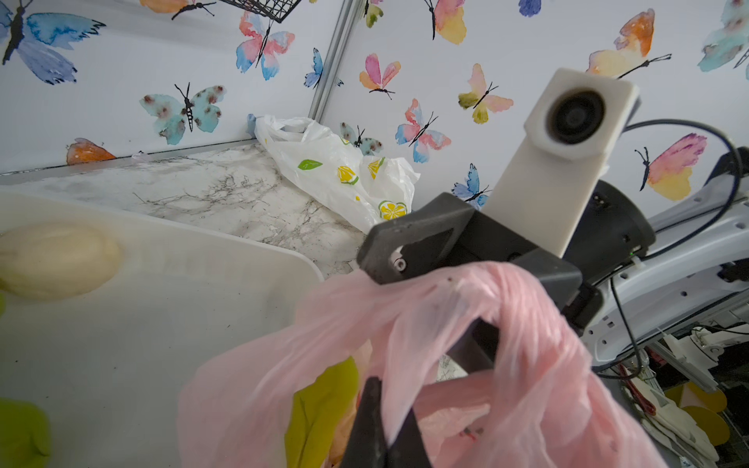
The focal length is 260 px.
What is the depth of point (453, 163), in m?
0.727
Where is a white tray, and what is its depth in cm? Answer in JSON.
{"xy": [102, 353], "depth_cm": 25.4}
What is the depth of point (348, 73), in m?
0.744
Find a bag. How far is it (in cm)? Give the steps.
Pixel: (362, 186)
Opposite edges: (318, 201), (344, 139)
Span in pixels = √((344 - 318)² + (201 - 139)²) = 67 px
Actual span ≈ 15.4 cm
Distance = focal length · actual span / span in pixels = 260 · 15.4 / 67 = 59.8 cm
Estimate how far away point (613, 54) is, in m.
0.530
